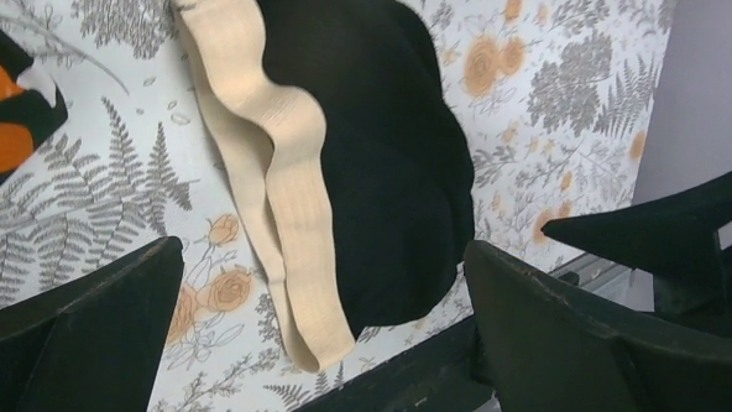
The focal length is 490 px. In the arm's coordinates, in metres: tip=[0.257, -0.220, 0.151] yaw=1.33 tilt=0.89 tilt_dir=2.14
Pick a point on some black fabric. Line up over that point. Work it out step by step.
Black fabric: at (345, 43)
Where the gripper would land: (160, 172)
Gap right in the image ≈ 0.102 m
Gap up in the image ≈ 0.063 m
Image right, in the arm's axes = (cos(yaw), sin(yaw)) = (cos(1.33), sin(1.33)) = (0.238, 0.971)
Image up, in the arm's axes = (-sin(yaw), cos(yaw)) = (-0.971, 0.238)
Move = gap right × image right + gap up × image up = 0.102 × (0.238, 0.971) + 0.063 × (-0.971, 0.238) = (-0.037, 0.114) m
Goal = tip + move = (0.257, -0.220) + (-0.037, 0.114) = (0.220, -0.106) m
Distance to move = √((-0.037)² + 0.114²) = 0.120 m
Lined up already (within 0.02 m)? 0.120 ≥ 0.02, so no
